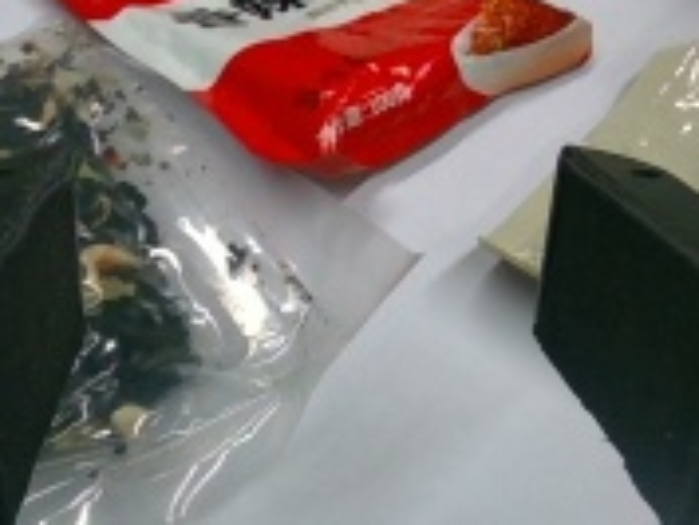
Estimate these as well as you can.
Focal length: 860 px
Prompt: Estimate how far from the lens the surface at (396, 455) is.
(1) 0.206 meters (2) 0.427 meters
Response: 1

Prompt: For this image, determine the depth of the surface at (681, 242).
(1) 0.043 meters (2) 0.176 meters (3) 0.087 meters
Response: 3

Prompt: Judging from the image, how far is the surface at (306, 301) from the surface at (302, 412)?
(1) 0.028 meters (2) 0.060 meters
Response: 1

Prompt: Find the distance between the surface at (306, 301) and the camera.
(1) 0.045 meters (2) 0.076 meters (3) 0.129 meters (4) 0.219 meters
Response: 4

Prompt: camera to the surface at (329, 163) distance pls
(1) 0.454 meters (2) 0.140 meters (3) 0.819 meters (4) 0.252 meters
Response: 4

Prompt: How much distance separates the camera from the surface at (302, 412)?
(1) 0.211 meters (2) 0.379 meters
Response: 1

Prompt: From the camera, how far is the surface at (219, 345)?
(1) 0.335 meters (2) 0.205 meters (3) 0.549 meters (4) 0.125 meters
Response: 2

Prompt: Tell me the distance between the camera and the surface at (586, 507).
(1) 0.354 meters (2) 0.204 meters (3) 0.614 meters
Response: 2

